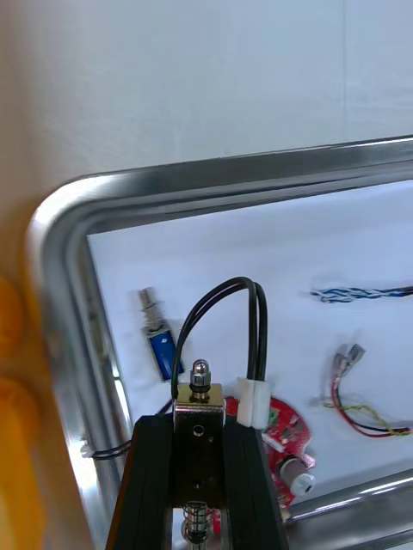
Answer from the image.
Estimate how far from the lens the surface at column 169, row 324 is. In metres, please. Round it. 0.19 m
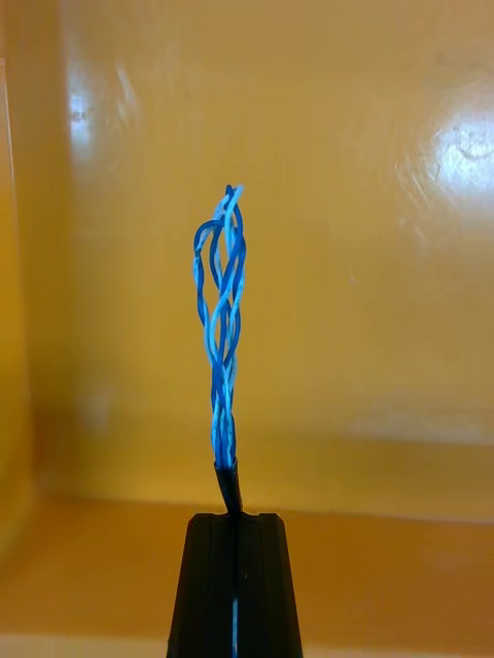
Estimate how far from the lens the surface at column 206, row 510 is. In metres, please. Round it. 0.21 m
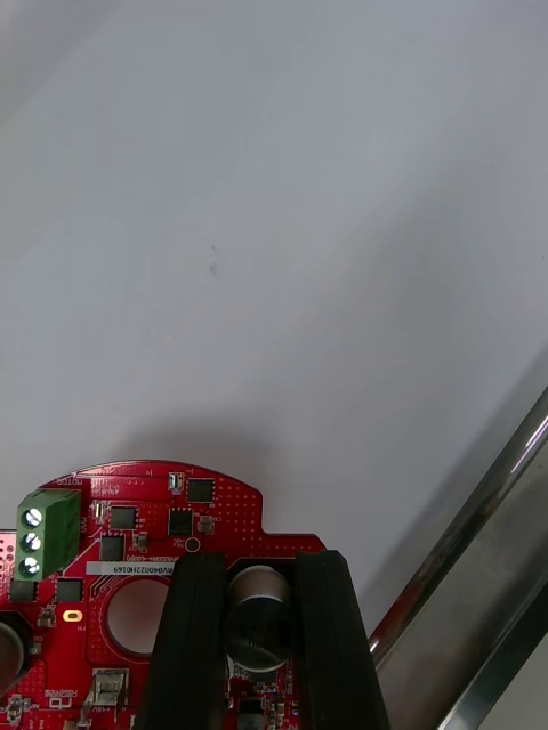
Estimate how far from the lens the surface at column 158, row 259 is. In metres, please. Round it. 0.14 m
